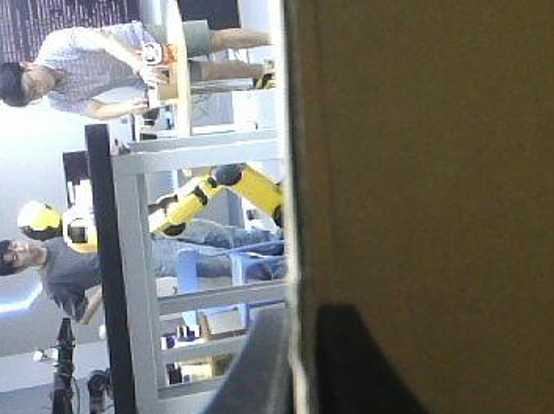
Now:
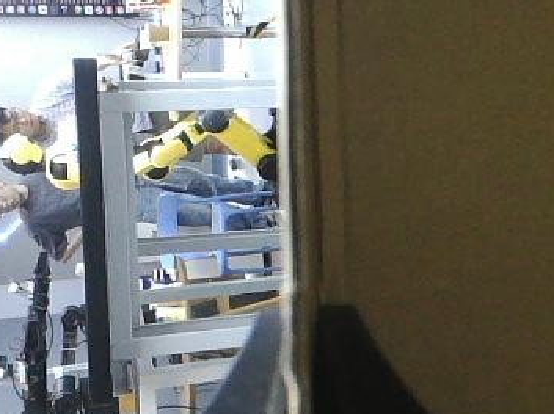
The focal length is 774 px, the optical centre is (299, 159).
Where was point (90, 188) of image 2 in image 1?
[107, 248]
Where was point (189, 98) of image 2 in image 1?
[201, 155]
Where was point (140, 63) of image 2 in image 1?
[151, 122]
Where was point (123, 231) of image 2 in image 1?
[142, 288]
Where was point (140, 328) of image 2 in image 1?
[166, 389]
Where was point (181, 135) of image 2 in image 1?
[195, 190]
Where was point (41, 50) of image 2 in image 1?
[53, 118]
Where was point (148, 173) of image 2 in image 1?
[165, 230]
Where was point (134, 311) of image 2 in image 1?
[159, 371]
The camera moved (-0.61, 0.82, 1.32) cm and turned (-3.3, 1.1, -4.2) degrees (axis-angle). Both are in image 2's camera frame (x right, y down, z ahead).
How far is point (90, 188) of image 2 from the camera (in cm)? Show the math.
In image 1: (107, 248)
Lens distortion: small
With the camera's turn undone = (107, 248) rotated by (3.3, -1.1, 4.2) degrees = (88, 189)
Shift in x = 88 - 90 = -2 px, too small to triangulate
Depth ≈ 160.2 cm
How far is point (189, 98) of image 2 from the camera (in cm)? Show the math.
In image 1: (201, 155)
Lens distortion: small
With the camera's turn undone = (201, 155) rotated by (3.3, -1.1, 4.2) degrees = (188, 103)
Shift in y = 103 - 98 = 5 px, too small to triangulate
Depth ≈ 166.8 cm
